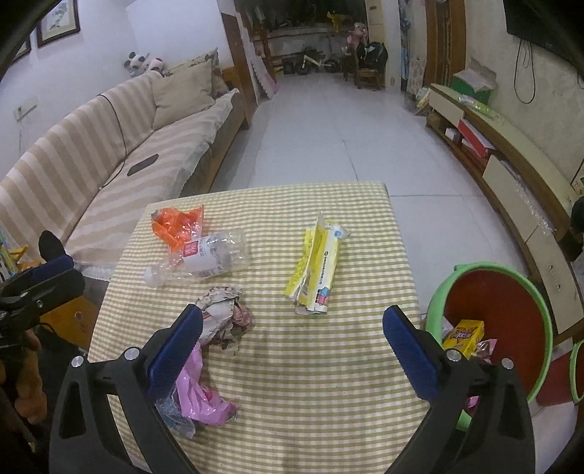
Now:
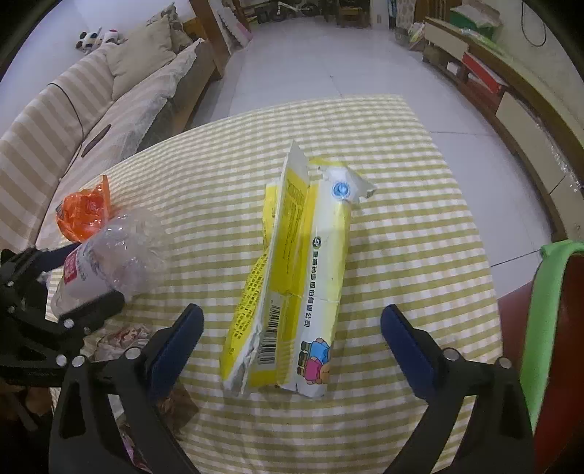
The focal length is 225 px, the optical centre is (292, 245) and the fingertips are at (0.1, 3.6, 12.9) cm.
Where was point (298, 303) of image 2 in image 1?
[317, 275]
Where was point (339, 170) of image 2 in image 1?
[337, 226]
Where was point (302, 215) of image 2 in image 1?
[321, 243]
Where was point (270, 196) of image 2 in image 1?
[307, 234]
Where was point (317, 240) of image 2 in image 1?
[326, 252]
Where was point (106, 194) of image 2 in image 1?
[201, 216]
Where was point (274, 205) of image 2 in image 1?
[310, 238]
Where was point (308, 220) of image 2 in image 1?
[323, 245]
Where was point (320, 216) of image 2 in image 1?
[328, 243]
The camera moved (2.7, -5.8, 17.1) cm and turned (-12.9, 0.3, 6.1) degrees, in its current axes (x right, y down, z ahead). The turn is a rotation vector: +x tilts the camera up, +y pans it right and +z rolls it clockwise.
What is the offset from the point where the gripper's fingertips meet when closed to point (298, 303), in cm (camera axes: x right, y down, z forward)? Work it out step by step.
Same point in image 1: (317, 275)
Lens distortion: small
With the camera's turn undone = (317, 275) rotated by (12.9, -0.3, -6.1) degrees = (316, 221)
Disparity in y = 221 - 303 = -82 px
Pixels from centre = 221 - 245 = -24 px
Depth = (focal length · move down - pixels from centre · move ahead) / disparity = (225 · (-5.8) - (-24) · 17.1) / (-82) = (-1305 - (-410.4)) / (-82) = -894.6 / (-82) = 10.9 cm
Right of the camera = (x - centre x) · depth / focal length = (298 - 292) · 10.9 / 225 = 0.3 cm
Down from the camera = (y - centre y) · depth / focal length = (303 - 245) · 10.9 / 225 = 2.8 cm
Offset = (right, down, depth) - fingertips = (0.3, 2.8, 10.9) - (0.1, 3.6, 12.9) = (0.2, -0.8, -2.0) cm
Between the fingers? maybe
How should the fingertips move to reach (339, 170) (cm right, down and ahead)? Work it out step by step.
Same point in image 1: (337, 226)
Lens distortion: small
With the camera's turn undone = (337, 226) rotated by (12.9, -0.3, -6.1) degrees = (333, 168)
Disparity in x = 333 - 339 = -6 px, too small to triangulate
Depth ≈ 11.6 cm
Right of the camera ≈ 2.6 cm
Down from the camera ≈ -4.1 cm
Offset = (right, down, depth) - fingertips = (2.6, -4.1, 11.6) - (0.1, 3.6, 12.9) = (2.5, -7.7, -1.3) cm
Between the fingers? no
